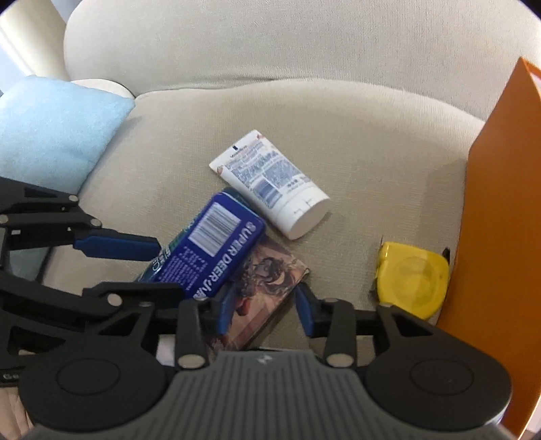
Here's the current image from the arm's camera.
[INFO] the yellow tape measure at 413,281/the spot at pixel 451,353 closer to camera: The spot at pixel 451,353.
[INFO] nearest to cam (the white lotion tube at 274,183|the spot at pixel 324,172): The white lotion tube at 274,183.
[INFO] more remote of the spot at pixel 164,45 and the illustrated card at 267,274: The spot at pixel 164,45.
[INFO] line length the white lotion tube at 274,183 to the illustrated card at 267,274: 2.7 inches.
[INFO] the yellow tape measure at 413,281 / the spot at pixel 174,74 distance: 17.1 inches.
